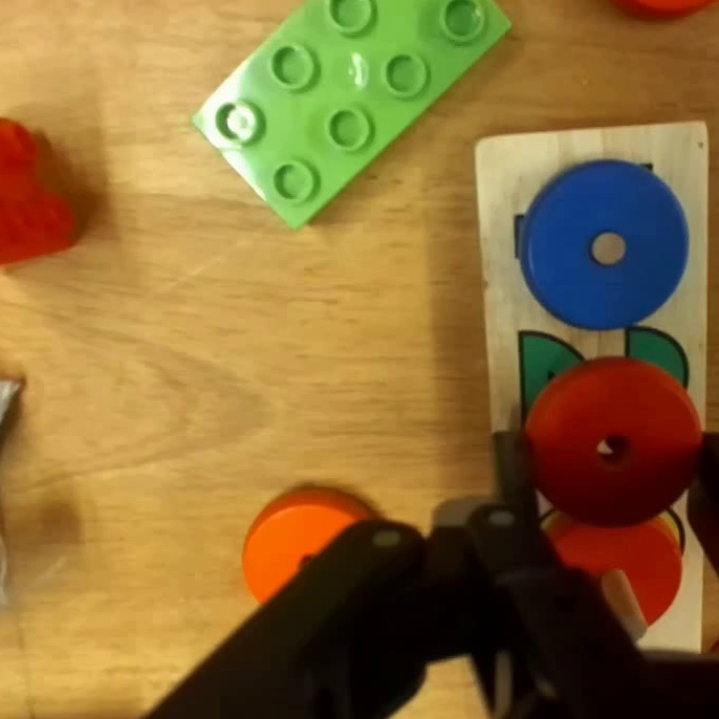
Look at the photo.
A robot computes the horizontal offset from the orange circle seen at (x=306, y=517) to the blue disc seen at (x=604, y=197) in image pixels, with x increasing rightward. Is that offset positive or negative?
Answer: positive
To carry something from the blue disc seen at (x=604, y=197) over to the orange circle, which direction in the camera image does the arm travel, left or right?
Answer: left
In a copy of this image mirrored left-to-right, is the red-orange disc seen at (x=613, y=420) to the left or right of the green brick seen at (x=362, y=59)?
Answer: left
To line the red-orange disc seen at (x=613, y=420) up vertically with the green brick seen at (x=362, y=59) in the picture, must the red-orange disc seen at (x=613, y=420) slide to the right?
Answer: no
